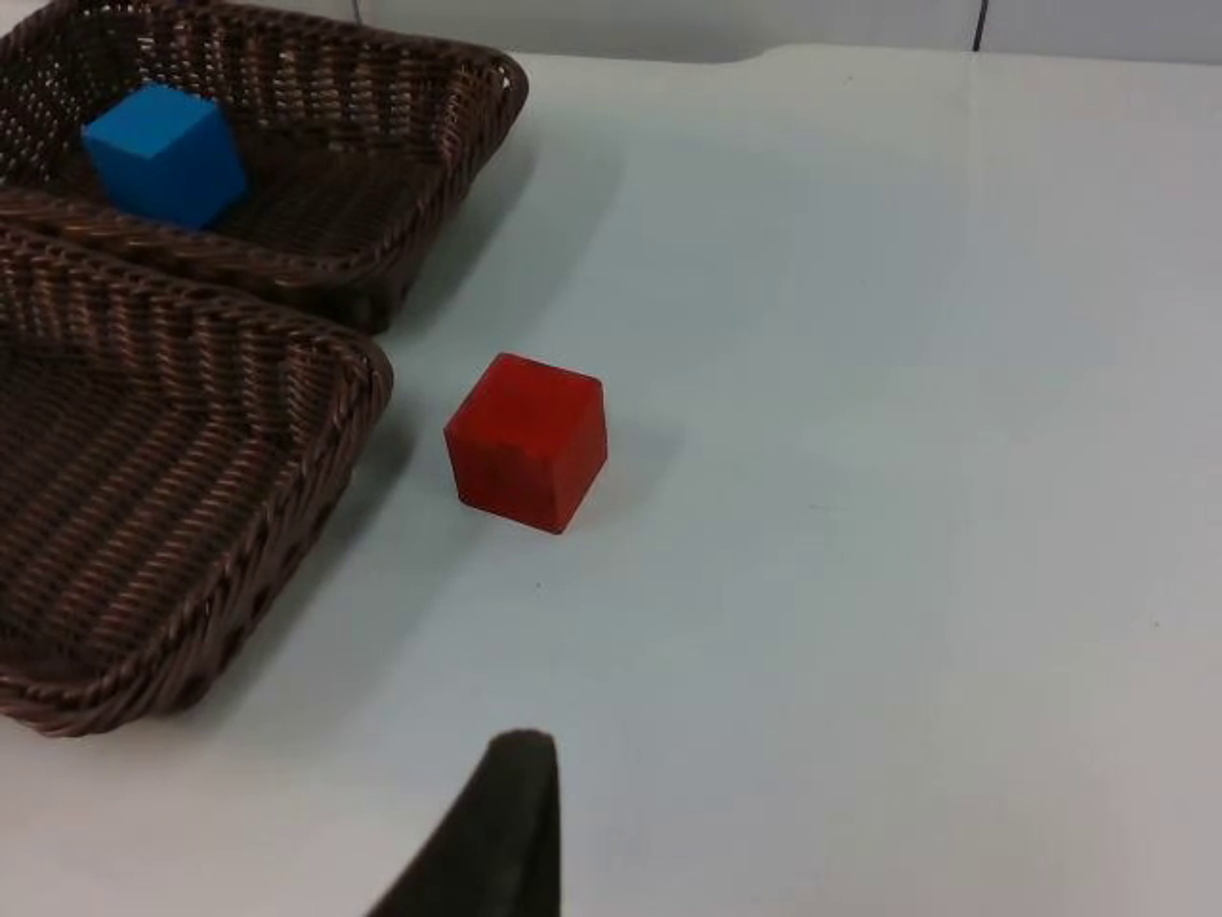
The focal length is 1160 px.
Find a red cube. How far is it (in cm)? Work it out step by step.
Position in the image: (527, 430)
Opposite edges: (502, 514), (550, 367)
Apparent span = sqrt((550 - 502)**2 + (514 - 367)**2) = 155 px
Real span ~ 6.5 cm
Distance from the camera = focal length * real span / apparent span = 1160 * 6.5 / 155 = 48.6 cm
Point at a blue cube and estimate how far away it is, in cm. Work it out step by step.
Position in the image: (163, 151)
Opposite edges: (108, 190), (227, 130)
Apparent span = sqrt((227 - 108)**2 + (190 - 130)**2) = 133 px
Real span ~ 6.7 cm
Distance from the camera = focal length * real span / apparent span = 1160 * 6.7 / 133 = 58.4 cm
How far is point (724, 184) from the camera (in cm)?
63.9
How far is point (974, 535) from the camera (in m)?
0.479
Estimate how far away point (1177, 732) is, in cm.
41.9
